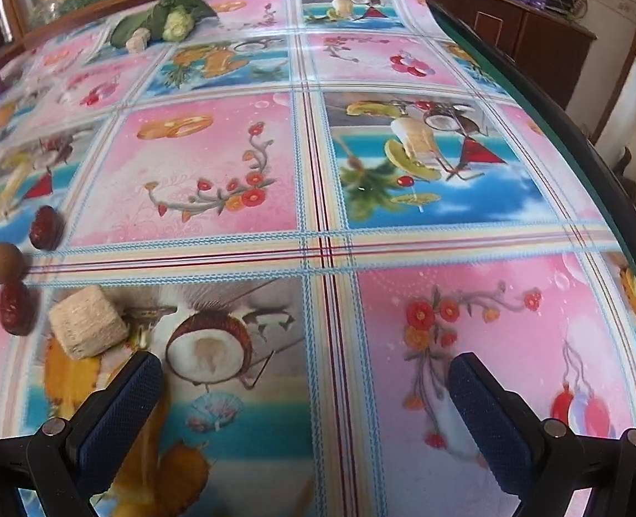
Q1. Depth of the corn-cob chunk near [88, 322] from the viewer?
A1. 10.0 centimeters

Q2. What's the z-distance of the surface at [361, 151] from the camera?
A2. 18.3 centimeters

Q3. Determine whether the surface at [189, 358] is positioned farther from the camera than the surface at [454, 127]. True or false?
A3. False

Q4. I want to know how far the surface at [219, 88] is from the camera.
A4. 22.8 centimeters

